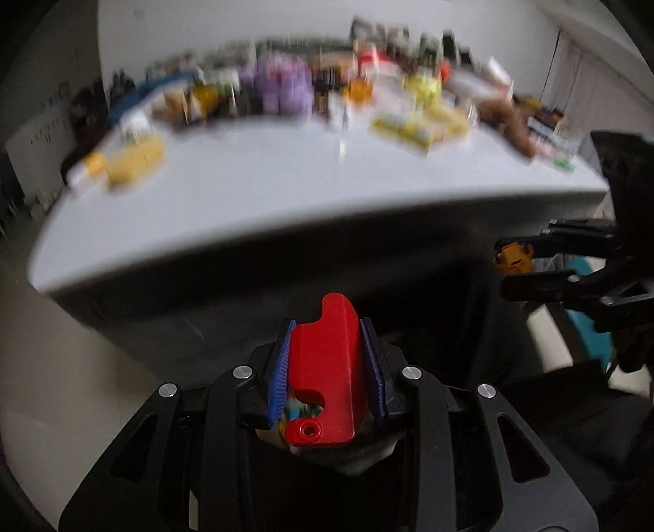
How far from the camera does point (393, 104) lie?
33.2cm

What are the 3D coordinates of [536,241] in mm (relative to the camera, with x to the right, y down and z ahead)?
(151, -18, 136)

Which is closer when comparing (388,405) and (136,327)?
(388,405)

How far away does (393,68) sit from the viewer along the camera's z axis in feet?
1.18

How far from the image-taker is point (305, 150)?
0.20 meters

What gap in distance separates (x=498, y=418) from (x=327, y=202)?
144mm

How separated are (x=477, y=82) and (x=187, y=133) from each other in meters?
0.60

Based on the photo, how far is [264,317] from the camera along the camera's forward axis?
0.24 meters

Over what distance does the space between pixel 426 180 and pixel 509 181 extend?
5.05 inches

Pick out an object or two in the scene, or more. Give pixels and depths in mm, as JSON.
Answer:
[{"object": "yellow box", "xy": [131, 160], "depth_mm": 159}, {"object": "white table", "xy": [285, 196], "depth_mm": 157}, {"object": "brown plush", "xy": [507, 119], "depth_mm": 325}, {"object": "purple plush", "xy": [282, 83], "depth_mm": 221}, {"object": "orange toy", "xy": [514, 258], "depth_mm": 139}]

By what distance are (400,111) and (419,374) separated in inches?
14.38

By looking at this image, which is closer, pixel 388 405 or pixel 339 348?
pixel 388 405

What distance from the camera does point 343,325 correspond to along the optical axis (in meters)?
0.11

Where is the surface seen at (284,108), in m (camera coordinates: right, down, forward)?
(-0.050, -0.179, 0.243)

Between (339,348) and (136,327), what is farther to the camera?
(136,327)

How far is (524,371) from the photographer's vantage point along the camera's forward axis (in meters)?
0.23

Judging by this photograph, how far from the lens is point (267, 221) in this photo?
0.472ft

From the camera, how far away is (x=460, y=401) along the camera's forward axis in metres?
0.07
